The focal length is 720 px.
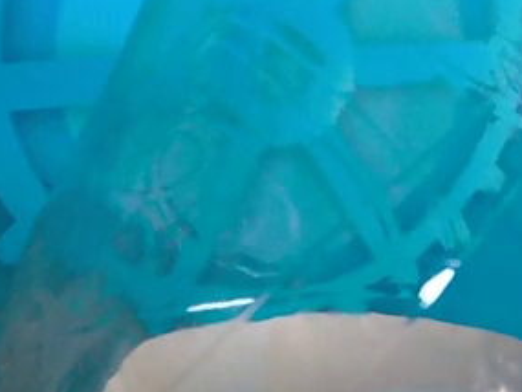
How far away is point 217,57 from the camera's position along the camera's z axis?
295mm

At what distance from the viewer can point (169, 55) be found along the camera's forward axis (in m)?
0.300

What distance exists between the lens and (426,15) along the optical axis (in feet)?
0.984

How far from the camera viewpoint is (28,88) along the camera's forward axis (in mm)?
296

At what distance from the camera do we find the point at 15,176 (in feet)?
1.007

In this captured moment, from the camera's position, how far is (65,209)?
316mm

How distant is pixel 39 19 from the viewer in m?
0.287

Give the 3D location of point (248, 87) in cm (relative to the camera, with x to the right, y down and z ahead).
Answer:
(-0.5, -4.4, 29.2)

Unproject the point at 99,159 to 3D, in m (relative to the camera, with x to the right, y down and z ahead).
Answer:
(-0.067, -0.015, 0.311)

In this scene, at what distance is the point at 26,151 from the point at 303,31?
124mm

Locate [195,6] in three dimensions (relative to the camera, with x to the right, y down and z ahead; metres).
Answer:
(-0.026, -0.078, 0.295)

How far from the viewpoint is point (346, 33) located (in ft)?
0.957

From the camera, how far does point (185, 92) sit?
29.9 cm
